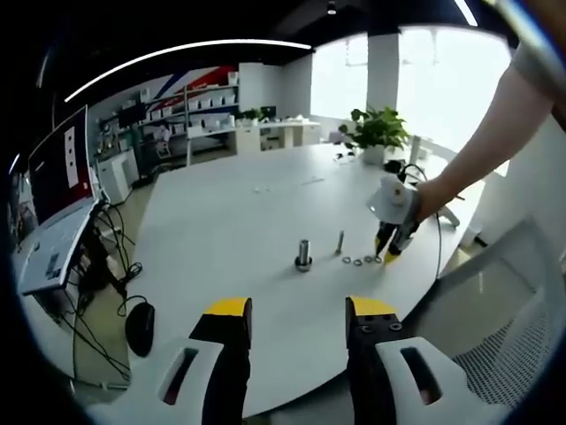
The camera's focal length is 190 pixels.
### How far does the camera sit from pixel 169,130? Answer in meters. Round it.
4.0 meters.

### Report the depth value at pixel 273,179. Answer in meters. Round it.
0.8 meters.

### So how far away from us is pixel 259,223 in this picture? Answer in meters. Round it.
0.5 meters.

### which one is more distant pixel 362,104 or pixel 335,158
Pixel 362,104.

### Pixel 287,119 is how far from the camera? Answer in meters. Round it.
3.4 meters.

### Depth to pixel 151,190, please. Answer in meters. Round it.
2.7 meters.

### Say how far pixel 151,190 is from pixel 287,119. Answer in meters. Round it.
3.0 meters.

